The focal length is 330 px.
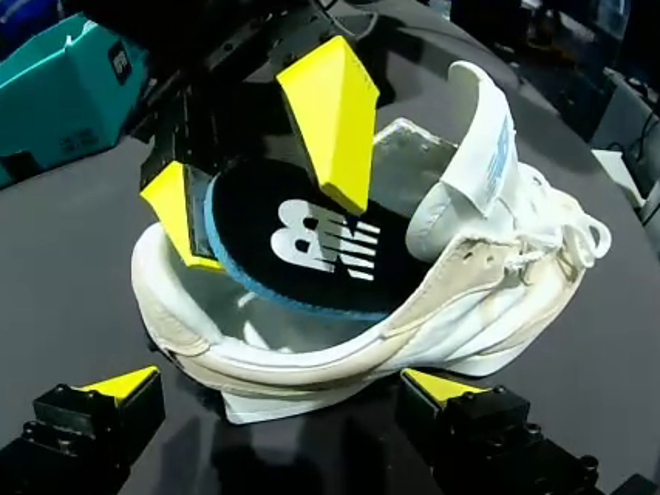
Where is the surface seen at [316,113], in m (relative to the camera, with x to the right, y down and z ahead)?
(-0.003, -0.032, 0.075)

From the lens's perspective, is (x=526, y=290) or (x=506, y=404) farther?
(x=526, y=290)

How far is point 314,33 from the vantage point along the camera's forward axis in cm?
8.1

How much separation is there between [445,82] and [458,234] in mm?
378

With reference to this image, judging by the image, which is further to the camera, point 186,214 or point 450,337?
point 450,337

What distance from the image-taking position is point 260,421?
16.8 cm

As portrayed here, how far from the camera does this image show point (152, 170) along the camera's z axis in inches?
4.05

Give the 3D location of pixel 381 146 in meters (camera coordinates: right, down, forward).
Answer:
(0.021, -0.041, 0.128)

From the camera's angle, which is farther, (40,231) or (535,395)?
(40,231)

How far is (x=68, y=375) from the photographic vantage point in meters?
0.17

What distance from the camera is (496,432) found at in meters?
0.07

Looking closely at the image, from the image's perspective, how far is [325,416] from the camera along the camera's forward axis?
17.1 centimetres

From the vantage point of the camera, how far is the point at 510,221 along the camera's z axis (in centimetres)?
11.2

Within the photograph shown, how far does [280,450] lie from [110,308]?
0.527ft

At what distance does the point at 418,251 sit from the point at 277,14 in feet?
0.32

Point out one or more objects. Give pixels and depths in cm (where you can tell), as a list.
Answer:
- shoe [492, 260]: 11.1 cm
- dark insole [306, 251]

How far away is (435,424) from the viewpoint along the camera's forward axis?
8.1 centimetres

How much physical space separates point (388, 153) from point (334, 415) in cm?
14.3
